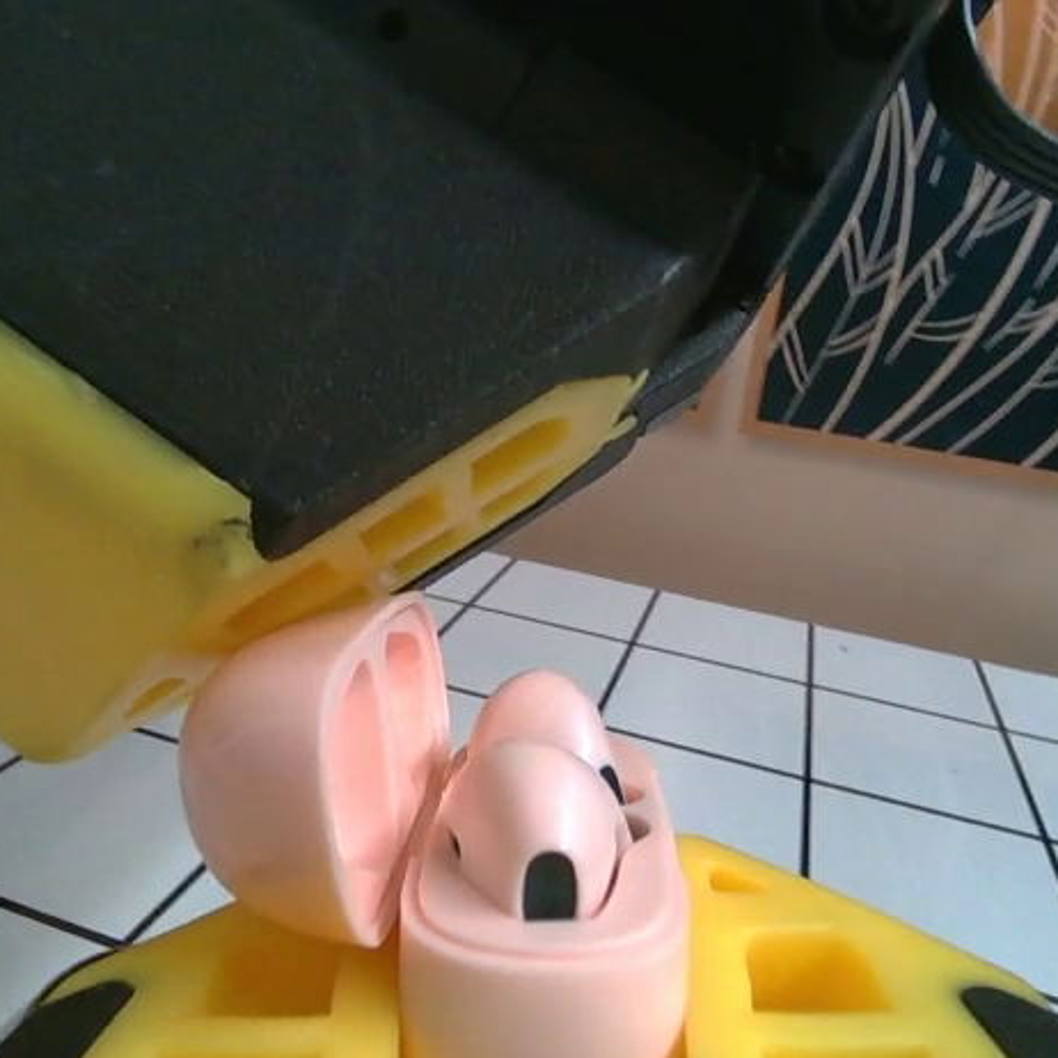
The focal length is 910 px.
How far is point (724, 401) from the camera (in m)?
0.633
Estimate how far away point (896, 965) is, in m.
0.066
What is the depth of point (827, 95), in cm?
6.7
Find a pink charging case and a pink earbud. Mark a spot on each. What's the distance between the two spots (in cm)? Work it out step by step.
Pink charging case: at (340, 823), depth ≈ 5.9 cm
Pink earbud: at (532, 825), depth ≈ 6.0 cm
Gap in the image plane ≈ 1.2 cm
Depth gap = 6.0 - 5.9 = 0.1 cm
Distance = √(gap in the image plane² + depth gap²) = √(1.2² + 0.1²) = 1.2 cm
